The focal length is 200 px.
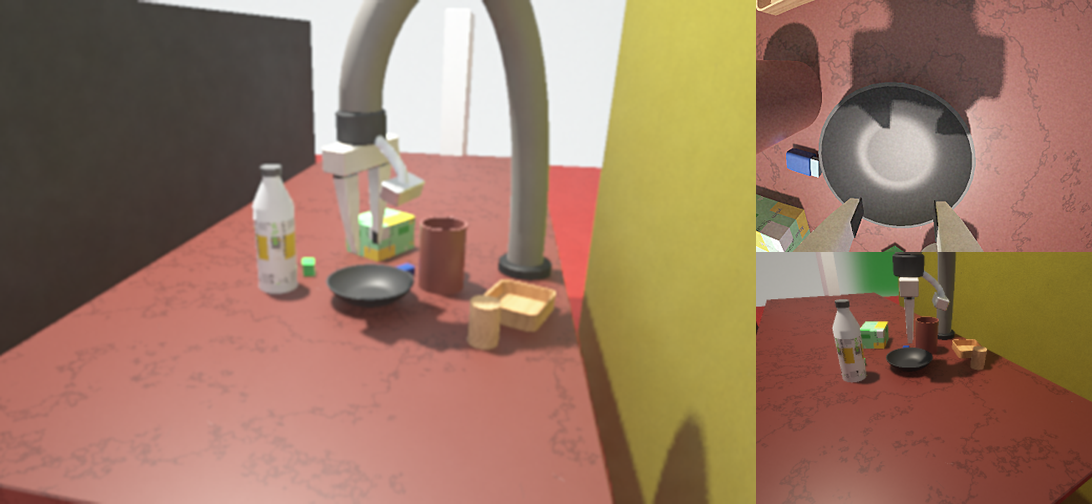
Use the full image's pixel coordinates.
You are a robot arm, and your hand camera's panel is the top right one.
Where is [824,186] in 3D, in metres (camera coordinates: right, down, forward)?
(-0.113, 0.067, 0.200)

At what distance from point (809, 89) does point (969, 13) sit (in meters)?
0.154

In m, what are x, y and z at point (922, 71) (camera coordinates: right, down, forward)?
(-0.002, -0.047, 0.169)

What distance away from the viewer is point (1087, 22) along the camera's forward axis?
149 millimetres

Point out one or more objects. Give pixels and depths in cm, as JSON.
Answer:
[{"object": "box", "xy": [767, 229], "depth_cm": 15.9}, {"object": "plug", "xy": [803, 162], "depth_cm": 17.5}, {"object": "bowl", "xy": [896, 153], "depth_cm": 18.4}]

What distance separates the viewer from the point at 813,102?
0.160 meters

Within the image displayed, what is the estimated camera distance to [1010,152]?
0.186 metres

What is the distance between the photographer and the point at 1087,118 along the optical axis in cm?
17.5

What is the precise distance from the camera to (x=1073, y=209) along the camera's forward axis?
0.205 metres

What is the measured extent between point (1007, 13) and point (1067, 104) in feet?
0.356

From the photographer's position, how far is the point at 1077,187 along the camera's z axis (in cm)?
19.6

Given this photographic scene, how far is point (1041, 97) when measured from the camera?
0.564 ft

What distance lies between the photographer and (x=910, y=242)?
218mm
